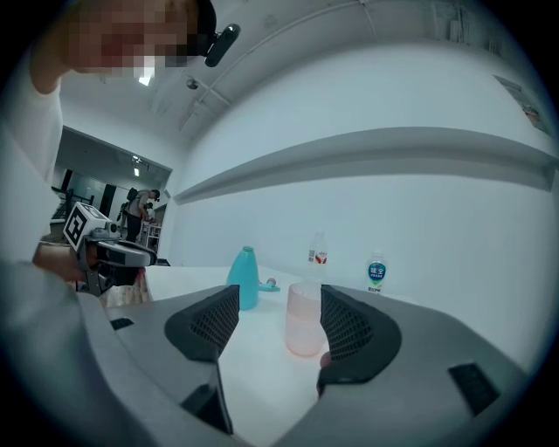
<question>How far apart are the spot at pixel (172,204) and the spot at pixel (382,279) in real space, point to point in feet?</question>
<answer>roughly 10.1 ft</answer>
<question>How far apart are the spot at pixel (229,215) and the spot at pixel (282,126) in real space, point to point in feet?</question>
<answer>roughly 2.8 ft</answer>
<question>How far apart are the spot at pixel (203,166) and the spot at pixel (206,121) in real space, point to point in feet?</question>
<answer>roughly 4.6 ft</answer>
